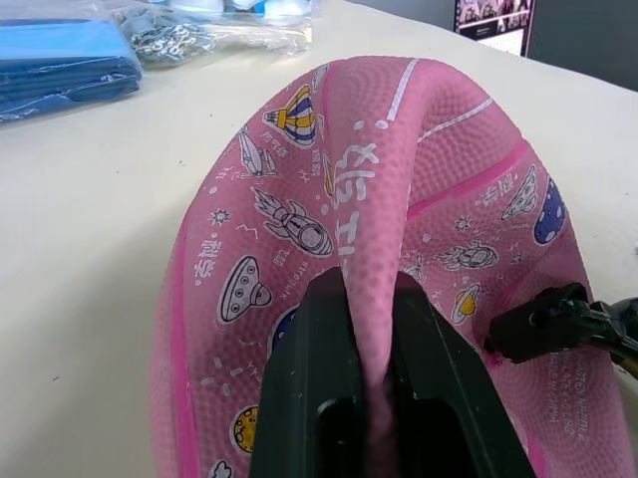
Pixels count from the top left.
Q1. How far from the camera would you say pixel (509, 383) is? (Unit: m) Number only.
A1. 0.149

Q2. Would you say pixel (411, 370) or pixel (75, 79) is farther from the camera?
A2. pixel (75, 79)

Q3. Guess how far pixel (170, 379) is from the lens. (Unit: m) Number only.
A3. 0.088

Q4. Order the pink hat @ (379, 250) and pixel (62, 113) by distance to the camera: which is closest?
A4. pink hat @ (379, 250)

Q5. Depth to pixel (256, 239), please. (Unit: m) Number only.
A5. 0.110

